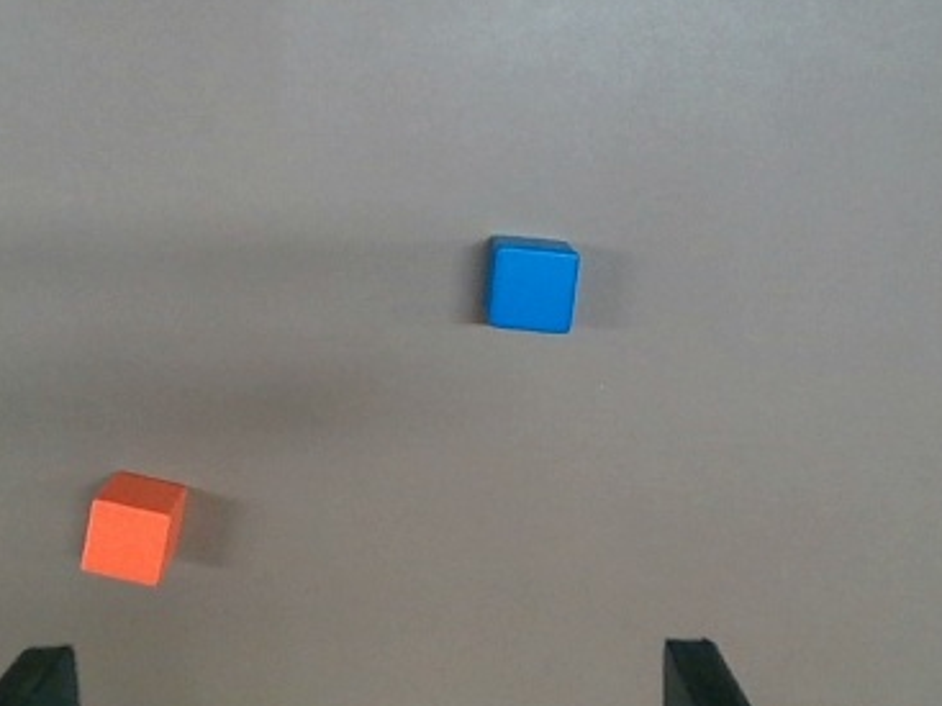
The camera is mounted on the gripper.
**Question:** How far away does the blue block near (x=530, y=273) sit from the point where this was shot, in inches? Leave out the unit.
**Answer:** 23.1

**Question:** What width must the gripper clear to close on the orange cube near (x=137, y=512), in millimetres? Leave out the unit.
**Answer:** 55

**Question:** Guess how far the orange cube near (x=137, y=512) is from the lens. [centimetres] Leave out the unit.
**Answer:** 62.0

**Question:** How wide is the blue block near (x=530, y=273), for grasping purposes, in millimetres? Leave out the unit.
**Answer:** 50

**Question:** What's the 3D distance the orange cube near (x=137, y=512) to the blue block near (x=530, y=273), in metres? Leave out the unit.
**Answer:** 0.286

